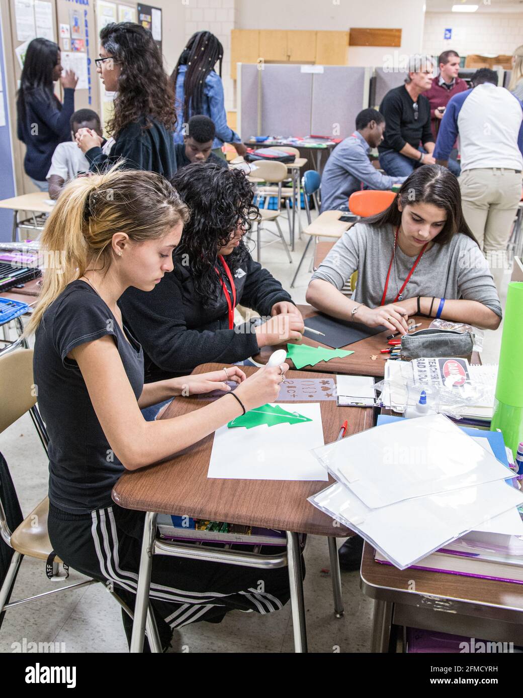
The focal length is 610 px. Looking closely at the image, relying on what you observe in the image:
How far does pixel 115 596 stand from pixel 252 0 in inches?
388

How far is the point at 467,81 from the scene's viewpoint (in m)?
6.24

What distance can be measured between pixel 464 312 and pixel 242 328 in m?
0.68

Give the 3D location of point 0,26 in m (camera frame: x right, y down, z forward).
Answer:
(-1.90, -2.36, 4.41)

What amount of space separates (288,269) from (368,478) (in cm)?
400

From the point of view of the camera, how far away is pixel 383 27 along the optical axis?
29.7 ft

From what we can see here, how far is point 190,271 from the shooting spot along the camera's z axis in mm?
1640

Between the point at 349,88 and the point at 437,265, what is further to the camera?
the point at 349,88

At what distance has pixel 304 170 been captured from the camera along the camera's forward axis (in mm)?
7203

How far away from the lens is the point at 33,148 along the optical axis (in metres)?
4.22

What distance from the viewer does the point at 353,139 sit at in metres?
4.33

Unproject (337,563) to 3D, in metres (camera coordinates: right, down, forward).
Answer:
(0.21, 0.59, 1.66)

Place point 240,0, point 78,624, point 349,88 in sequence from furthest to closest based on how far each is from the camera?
point 240,0 → point 349,88 → point 78,624

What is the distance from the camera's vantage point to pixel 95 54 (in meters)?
5.70

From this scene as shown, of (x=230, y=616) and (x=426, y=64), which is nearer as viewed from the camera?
(x=230, y=616)

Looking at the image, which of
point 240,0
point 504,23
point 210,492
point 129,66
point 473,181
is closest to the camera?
point 210,492

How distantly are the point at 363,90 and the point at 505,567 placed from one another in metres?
6.86

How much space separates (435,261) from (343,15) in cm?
869

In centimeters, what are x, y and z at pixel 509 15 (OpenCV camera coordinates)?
(453, -612, 1108)

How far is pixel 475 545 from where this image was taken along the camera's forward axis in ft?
2.81

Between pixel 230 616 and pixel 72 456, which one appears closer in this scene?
pixel 72 456

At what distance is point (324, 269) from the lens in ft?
6.50

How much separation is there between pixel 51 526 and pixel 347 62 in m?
9.49
